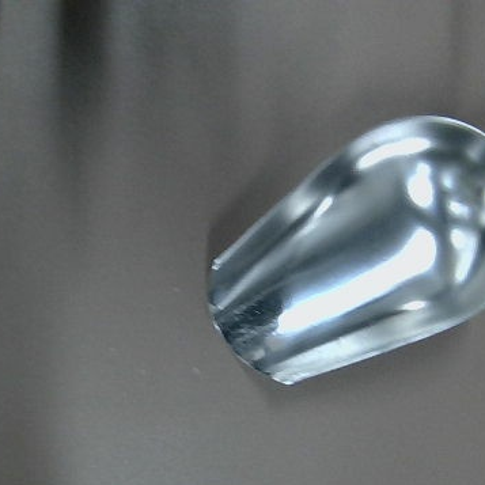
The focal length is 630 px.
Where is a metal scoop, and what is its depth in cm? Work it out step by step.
Pixel: (398, 241)
Endpoints: (380, 126), (459, 323)
Apparent span = sqrt((459 - 380)**2 + (323 - 126)**2) = 212 px
Physical span ~ 9.7 cm
Distance from the camera = focal length * physical span / apparent span = 630 * 9.7 / 212 = 28.8 cm
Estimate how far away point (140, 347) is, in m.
0.317
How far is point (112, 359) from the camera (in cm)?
31.7
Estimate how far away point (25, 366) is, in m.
0.314
